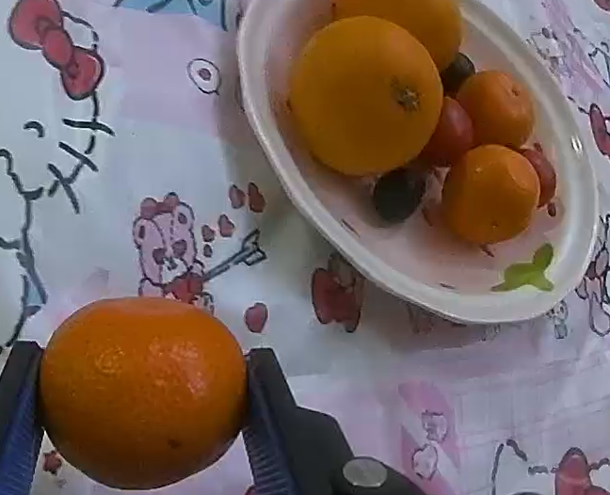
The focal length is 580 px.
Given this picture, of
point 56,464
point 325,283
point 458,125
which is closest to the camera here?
point 56,464

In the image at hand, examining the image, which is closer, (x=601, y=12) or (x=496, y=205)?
(x=496, y=205)

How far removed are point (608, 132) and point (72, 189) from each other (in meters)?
0.32

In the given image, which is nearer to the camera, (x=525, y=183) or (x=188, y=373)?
(x=188, y=373)

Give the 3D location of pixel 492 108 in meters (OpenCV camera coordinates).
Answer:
(0.093, -0.064, 0.266)

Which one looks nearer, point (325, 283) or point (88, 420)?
point (88, 420)

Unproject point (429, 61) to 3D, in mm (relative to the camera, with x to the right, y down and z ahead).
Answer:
(52, -71, 219)

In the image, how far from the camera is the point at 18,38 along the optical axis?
0.565 ft

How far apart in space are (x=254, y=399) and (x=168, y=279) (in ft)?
0.31

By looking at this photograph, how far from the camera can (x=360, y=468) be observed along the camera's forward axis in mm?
85

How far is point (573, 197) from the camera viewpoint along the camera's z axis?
280mm

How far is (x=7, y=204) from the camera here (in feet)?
0.52

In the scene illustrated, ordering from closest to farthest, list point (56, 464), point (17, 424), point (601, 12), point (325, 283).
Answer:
point (17, 424)
point (56, 464)
point (325, 283)
point (601, 12)

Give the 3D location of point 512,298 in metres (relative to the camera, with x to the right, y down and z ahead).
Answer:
(0.089, 0.022, 0.234)

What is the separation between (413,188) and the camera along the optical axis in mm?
239

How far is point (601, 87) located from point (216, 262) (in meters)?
0.30

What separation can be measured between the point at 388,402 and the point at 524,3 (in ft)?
0.92

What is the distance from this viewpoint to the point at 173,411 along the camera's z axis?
0.10m

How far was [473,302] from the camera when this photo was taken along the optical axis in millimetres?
223

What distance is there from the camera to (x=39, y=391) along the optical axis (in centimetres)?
9.9

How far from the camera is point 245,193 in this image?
0.694 ft

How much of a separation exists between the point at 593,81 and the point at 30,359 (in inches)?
14.55

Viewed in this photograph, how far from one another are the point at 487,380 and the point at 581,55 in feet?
0.79
